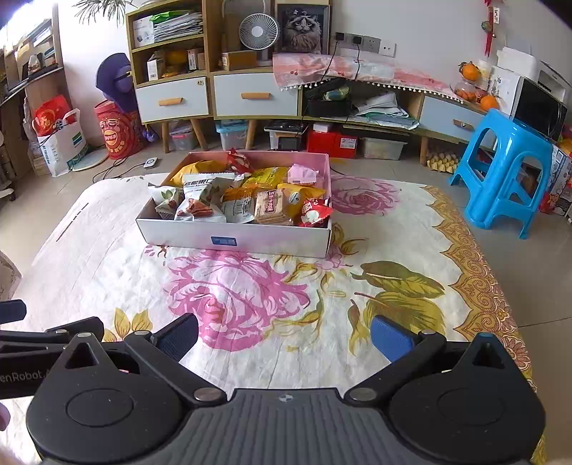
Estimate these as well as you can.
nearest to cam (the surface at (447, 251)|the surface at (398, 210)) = the surface at (447, 251)
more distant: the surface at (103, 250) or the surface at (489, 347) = the surface at (103, 250)
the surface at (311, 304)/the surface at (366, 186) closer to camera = the surface at (311, 304)
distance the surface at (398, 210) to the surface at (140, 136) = 55.1 inches
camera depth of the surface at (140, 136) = 47.2 inches
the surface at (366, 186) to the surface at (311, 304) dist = 10.1 inches
